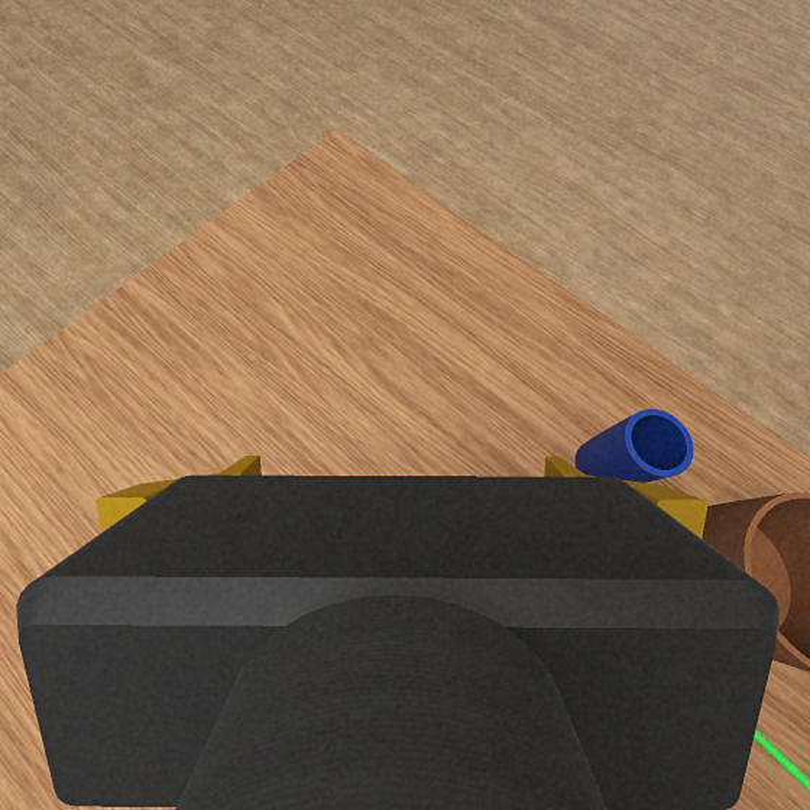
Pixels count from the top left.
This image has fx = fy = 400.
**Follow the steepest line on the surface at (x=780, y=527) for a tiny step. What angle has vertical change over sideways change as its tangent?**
about 88 deg

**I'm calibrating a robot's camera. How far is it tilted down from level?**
about 70 deg

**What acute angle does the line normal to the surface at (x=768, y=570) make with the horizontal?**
about 90 deg

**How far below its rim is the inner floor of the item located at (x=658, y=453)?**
about 2 in

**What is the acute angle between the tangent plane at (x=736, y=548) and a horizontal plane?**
about 89 deg

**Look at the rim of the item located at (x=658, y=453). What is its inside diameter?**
about 1 in

